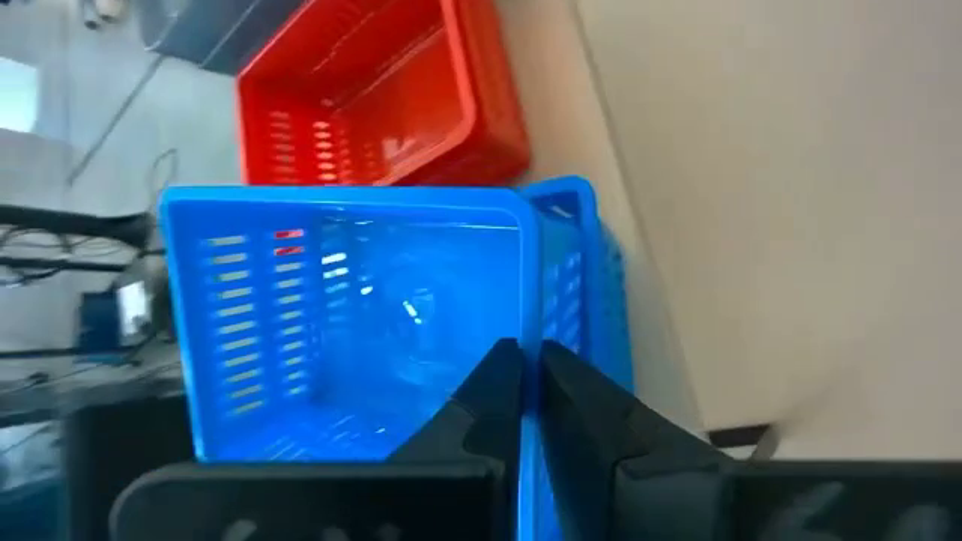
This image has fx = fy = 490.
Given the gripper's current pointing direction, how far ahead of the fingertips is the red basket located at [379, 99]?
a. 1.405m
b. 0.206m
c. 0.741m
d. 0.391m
b. 0.206m
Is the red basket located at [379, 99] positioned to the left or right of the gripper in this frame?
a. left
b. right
a. left
